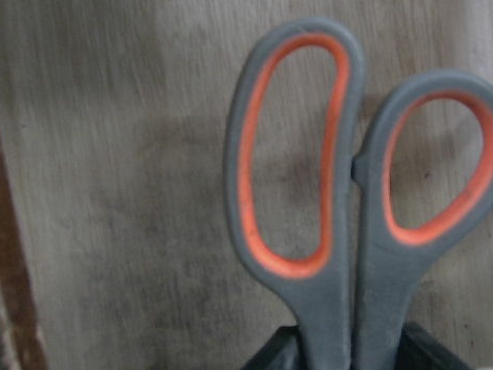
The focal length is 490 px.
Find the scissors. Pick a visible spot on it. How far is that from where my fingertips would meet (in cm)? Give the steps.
Where the fingertips would meet: at (346, 345), depth ≈ 16.0 cm
Scissors: at (351, 362), depth ≈ 13.3 cm
Forward = object depth - fingertip depth = 13.3 - 16.0 = -2.7 cm
Right of the fingertips ≈ -0.1 cm
Down from the fingertips ≈ -0.5 cm
Total distance = √(forward² + right² + down²) = √((-2.7)² + (-0.1)² + (-0.5)²) = 2.7 cm
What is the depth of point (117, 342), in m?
0.176
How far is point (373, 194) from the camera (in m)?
0.131
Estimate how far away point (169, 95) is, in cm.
17.1
